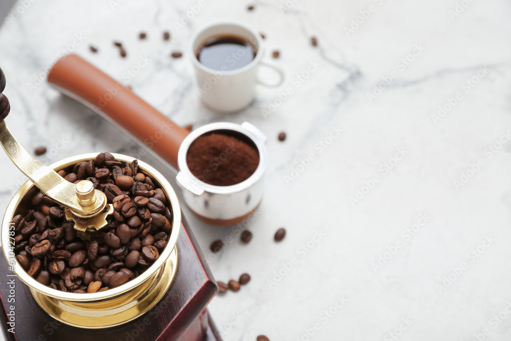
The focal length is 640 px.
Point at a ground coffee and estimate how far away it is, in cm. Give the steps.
Pixel: (222, 159)
Opposite edges: (186, 156), (258, 163)
Apparent span = √((258 − 186)² + (163 − 156)²) = 72 px
Actual span ≈ 5.6 cm
Distance = focal length × actual span / apparent span = 640 × 5.6 / 72 = 49.8 cm
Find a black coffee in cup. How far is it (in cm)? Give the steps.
Pixel: (226, 52)
Opposite edges: (195, 53), (256, 51)
Apparent span = √((256 − 195)² + (53 − 51)²) = 61 px
Actual span ≈ 5.4 cm
Distance = focal length × actual span / apparent span = 640 × 5.4 / 61 = 56.7 cm
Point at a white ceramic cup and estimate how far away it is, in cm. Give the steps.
Pixel: (227, 81)
Opposite edges: (226, 21), (232, 111)
Apparent span = √((232 − 226)² + (111 − 21)²) = 90 px
Actual span ≈ 7.9 cm
Distance = focal length × actual span / apparent span = 640 × 7.9 / 90 = 56.2 cm
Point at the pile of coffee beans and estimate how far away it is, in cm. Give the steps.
Pixel: (105, 245)
Opposite edges: (21, 266), (165, 197)
Apparent span = √((165 − 21)² + (266 − 197)²) = 160 px
Actual span ≈ 9.2 cm
Distance = focal length × actual span / apparent span = 640 × 9.2 / 160 = 36.8 cm
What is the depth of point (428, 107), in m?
0.594
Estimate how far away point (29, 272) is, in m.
0.358
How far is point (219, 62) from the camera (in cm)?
55.5
